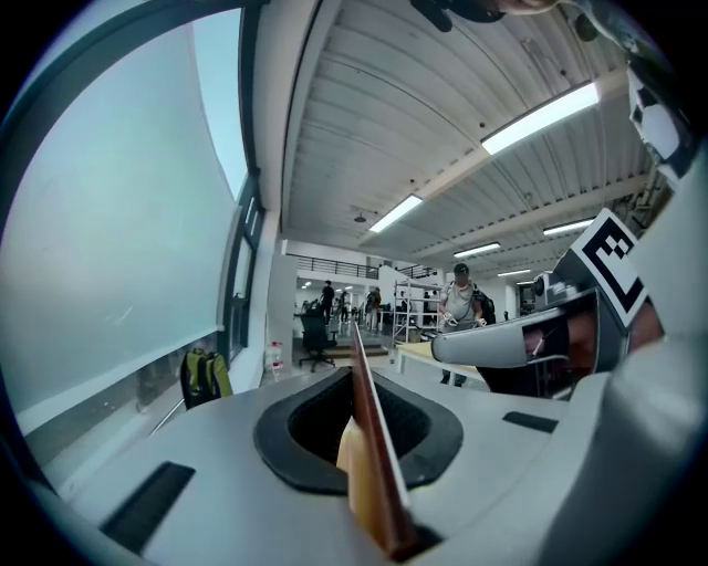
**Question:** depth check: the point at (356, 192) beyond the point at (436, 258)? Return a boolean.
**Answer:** false

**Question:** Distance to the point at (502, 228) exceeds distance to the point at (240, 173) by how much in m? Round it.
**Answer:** 1.2 m

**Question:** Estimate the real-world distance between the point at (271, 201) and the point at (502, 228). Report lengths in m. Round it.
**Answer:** 4.2 m

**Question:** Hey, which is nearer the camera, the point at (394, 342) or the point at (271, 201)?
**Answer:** the point at (271, 201)

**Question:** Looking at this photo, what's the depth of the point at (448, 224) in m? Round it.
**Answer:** 3.1 m

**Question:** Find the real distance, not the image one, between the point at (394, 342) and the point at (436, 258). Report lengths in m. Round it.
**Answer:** 2.8 m

